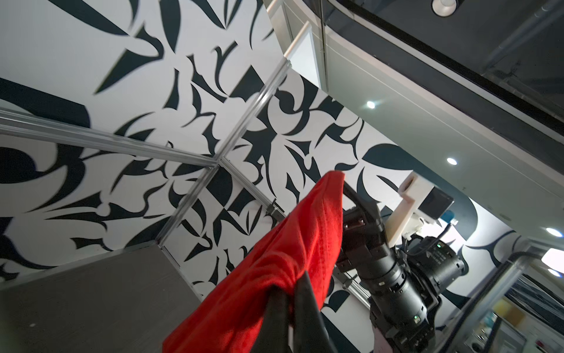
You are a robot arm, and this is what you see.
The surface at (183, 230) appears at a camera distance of 0.905 m.
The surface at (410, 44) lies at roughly 1.748 m from the camera.
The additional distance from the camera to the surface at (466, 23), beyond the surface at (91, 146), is 1.077 m.
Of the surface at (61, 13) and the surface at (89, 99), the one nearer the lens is the surface at (61, 13).
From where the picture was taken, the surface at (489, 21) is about 1.411 m away.
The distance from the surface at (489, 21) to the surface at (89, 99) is 2.278 m.
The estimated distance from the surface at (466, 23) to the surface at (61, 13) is 2.263 m.
